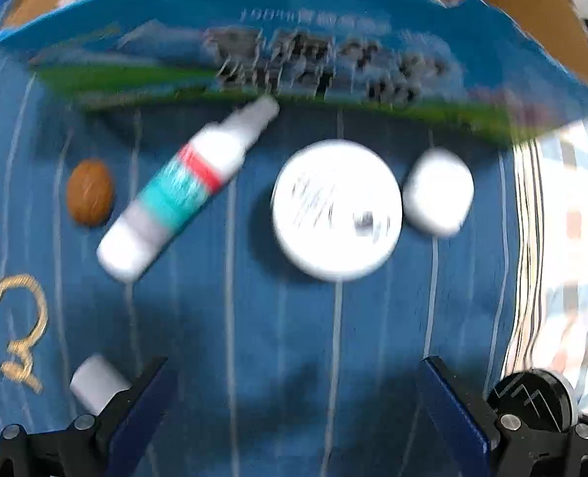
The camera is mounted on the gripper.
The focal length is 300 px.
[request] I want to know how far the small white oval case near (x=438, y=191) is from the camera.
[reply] 17.2 cm
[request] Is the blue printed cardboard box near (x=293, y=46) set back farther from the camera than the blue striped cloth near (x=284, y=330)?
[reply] no
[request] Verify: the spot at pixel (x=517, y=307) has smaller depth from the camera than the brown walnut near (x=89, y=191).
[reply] no
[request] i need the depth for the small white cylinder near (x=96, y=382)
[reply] 14.7 cm
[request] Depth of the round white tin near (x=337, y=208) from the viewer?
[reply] 15.2 cm
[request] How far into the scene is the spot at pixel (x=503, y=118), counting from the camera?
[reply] 14.4 cm
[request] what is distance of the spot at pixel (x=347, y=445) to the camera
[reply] 17.8 cm
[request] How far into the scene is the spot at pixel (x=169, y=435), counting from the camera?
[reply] 16.8 cm
